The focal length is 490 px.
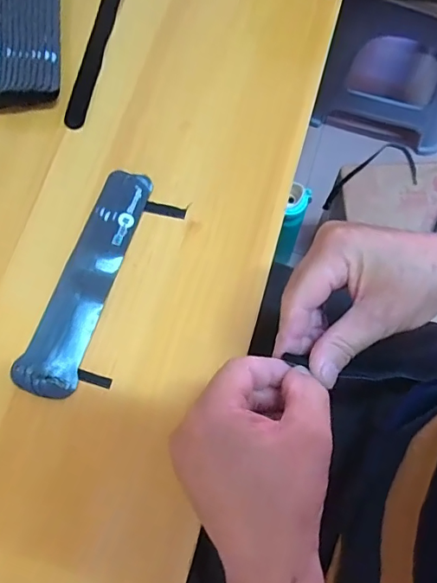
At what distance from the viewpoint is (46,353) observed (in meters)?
0.38

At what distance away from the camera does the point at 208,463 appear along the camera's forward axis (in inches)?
9.63

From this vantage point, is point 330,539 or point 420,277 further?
point 330,539

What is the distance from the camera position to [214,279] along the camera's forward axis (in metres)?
0.41

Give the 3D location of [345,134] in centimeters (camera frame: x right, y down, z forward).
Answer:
(27.3, -33.5, 106.3)

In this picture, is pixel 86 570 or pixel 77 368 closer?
pixel 86 570

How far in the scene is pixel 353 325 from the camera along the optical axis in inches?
11.74

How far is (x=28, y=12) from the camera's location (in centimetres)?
47.0

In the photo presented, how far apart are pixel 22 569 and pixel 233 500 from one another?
0.19 meters

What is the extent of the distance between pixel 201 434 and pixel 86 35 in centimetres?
42.1

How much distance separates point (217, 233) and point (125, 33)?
0.24 metres

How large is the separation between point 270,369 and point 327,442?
0.199 feet

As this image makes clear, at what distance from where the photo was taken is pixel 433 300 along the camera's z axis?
291 millimetres

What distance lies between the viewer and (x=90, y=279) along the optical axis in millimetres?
402

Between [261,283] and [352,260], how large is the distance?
0.410 ft

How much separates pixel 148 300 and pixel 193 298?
3.7 cm

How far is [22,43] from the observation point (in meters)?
0.46

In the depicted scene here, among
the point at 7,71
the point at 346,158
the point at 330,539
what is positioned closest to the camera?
the point at 330,539

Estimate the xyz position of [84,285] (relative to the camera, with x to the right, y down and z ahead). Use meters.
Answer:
(-0.110, -0.004, 0.400)

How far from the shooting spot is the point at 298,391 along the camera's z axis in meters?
0.27

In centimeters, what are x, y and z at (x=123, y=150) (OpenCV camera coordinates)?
(-8.8, -13.0, 46.0)

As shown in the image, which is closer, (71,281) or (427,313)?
(427,313)

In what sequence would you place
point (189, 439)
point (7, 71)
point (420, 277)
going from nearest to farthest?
point (189, 439) → point (420, 277) → point (7, 71)
